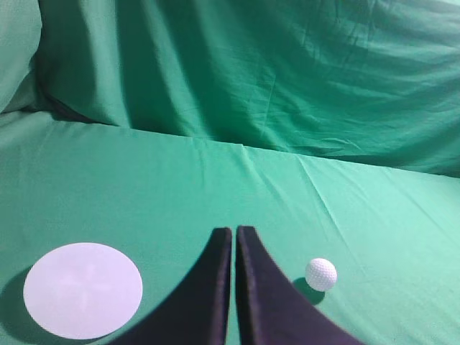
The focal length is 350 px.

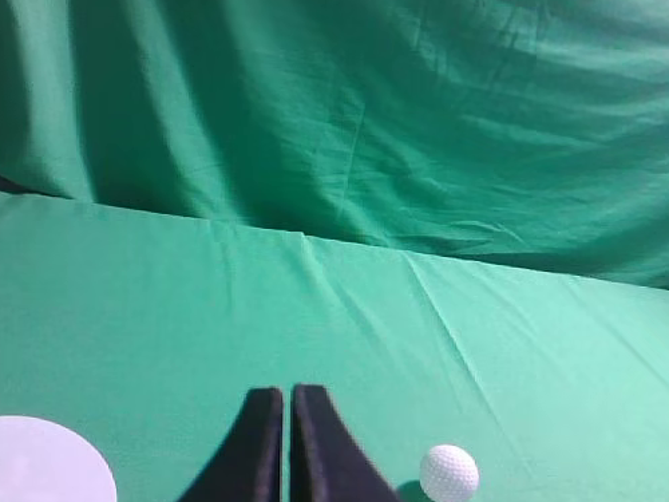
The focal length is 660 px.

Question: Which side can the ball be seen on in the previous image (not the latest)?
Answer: right

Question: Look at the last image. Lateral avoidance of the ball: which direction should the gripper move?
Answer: left

